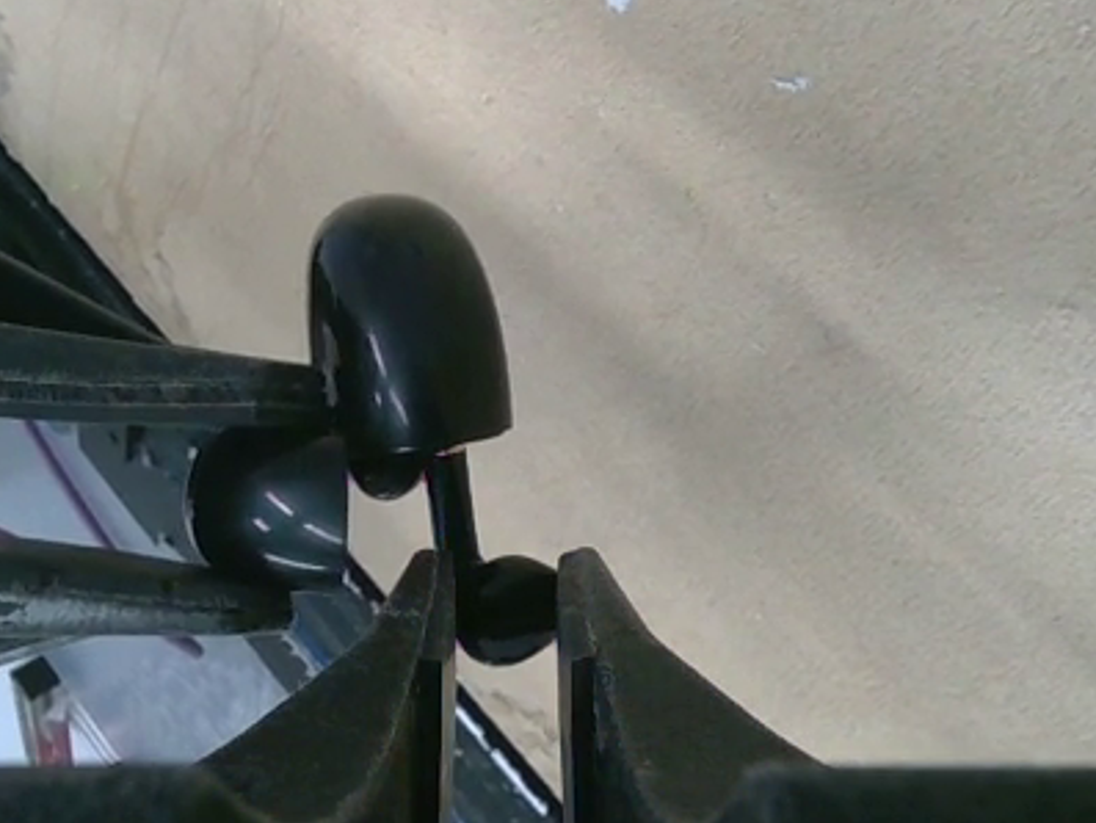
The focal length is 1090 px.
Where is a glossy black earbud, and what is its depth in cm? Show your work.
Position in the image: (263, 490)
Edge pixels: (189, 508), (346, 508)
Span in the image = 346 - 189 = 157 px
Actual span ≈ 2.0 cm
Depth = focal length * actual span / span in the image = 1090 * 2.0 / 157 = 13.9 cm
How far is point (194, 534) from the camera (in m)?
0.13
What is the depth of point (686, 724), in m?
0.08
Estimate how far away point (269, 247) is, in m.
0.32
